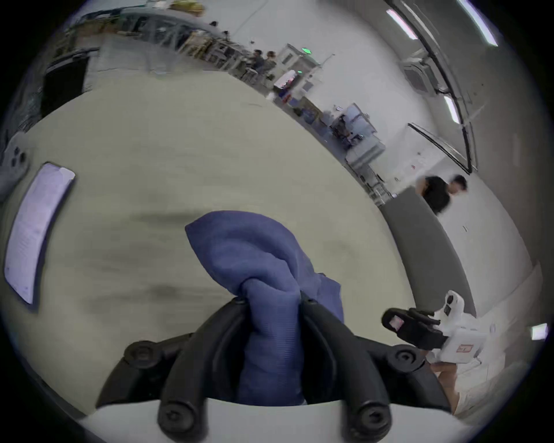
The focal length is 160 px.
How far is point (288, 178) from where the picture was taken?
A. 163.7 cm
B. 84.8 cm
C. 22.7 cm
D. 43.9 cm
D
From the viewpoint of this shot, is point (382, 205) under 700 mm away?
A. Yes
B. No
B
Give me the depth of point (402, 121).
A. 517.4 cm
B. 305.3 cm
A
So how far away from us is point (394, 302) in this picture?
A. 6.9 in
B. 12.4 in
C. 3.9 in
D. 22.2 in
D
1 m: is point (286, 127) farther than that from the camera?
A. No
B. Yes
A
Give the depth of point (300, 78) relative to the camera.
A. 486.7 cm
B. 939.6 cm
A
